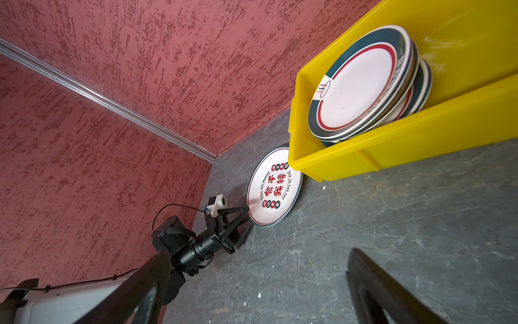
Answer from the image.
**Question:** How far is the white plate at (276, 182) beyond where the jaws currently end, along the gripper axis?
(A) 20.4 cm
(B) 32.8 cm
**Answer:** (B) 32.8 cm

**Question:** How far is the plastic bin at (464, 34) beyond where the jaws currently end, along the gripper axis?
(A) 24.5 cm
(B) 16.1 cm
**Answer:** (A) 24.5 cm

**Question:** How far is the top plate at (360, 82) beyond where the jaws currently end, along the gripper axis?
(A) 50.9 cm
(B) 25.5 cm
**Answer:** (B) 25.5 cm

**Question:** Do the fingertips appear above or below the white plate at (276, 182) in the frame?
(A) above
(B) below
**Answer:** (B) below

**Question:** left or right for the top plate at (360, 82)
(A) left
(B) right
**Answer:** (B) right

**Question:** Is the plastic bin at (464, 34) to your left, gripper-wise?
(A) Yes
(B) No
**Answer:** (B) No

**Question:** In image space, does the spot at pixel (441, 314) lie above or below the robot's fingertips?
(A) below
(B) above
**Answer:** (A) below

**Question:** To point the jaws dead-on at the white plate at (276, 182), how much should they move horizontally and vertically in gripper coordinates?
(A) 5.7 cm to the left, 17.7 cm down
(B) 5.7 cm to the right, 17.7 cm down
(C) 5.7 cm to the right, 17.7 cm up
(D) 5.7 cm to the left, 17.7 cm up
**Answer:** (B) 5.7 cm to the right, 17.7 cm down

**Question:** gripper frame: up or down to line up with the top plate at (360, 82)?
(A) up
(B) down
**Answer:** (A) up

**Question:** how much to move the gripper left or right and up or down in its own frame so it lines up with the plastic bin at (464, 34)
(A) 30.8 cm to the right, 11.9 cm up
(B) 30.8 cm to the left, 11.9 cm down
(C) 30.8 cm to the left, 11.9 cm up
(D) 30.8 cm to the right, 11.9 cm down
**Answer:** (A) 30.8 cm to the right, 11.9 cm up

